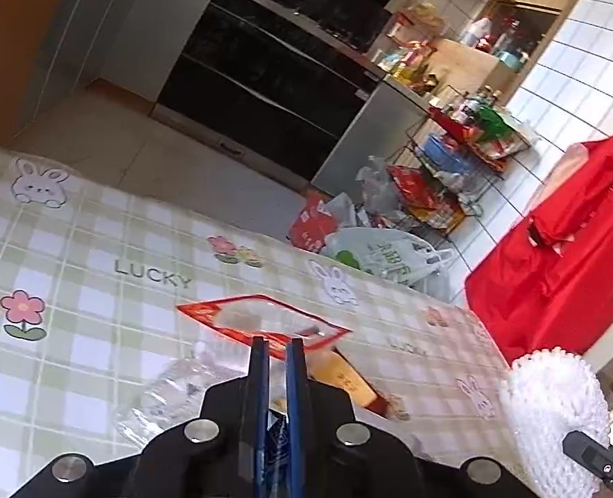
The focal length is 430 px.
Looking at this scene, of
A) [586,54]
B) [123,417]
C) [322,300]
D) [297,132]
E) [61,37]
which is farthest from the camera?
[297,132]

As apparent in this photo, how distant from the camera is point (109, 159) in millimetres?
1473

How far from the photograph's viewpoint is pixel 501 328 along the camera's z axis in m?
1.145

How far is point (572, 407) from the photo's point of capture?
240 millimetres

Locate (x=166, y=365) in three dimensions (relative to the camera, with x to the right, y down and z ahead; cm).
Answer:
(-12.9, 11.0, 37.2)

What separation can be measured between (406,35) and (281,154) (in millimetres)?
1096

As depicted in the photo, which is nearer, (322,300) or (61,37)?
(322,300)

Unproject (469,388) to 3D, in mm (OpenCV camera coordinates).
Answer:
(285, 242, 678)

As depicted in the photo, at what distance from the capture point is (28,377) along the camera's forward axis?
0.272 metres

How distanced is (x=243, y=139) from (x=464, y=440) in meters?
1.868

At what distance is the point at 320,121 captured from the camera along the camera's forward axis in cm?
210.5

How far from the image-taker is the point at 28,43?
0.669 meters

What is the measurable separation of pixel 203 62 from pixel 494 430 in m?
1.900

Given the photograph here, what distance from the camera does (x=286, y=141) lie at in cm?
215.1

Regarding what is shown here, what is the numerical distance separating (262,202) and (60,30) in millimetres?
1183

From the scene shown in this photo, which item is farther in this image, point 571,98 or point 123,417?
point 571,98

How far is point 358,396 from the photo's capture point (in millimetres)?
455

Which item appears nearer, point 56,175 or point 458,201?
point 56,175

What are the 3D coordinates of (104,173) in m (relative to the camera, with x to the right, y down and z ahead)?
(-0.721, -0.271, 1.390)

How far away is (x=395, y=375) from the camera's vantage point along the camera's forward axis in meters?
0.582

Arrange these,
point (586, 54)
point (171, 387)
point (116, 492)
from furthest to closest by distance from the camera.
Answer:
point (586, 54)
point (171, 387)
point (116, 492)

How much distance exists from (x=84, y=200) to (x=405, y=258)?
121.3cm

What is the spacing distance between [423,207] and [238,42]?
113.4 cm
